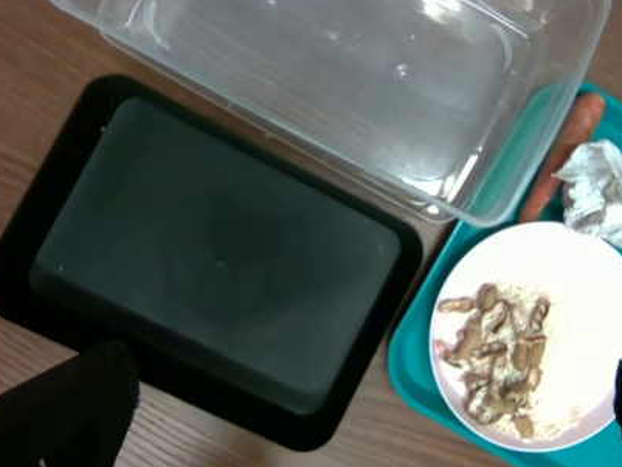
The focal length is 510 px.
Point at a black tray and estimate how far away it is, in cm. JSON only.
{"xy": [205, 267], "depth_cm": 38.9}
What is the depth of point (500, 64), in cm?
41.9
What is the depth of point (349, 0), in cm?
40.4
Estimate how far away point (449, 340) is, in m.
0.408
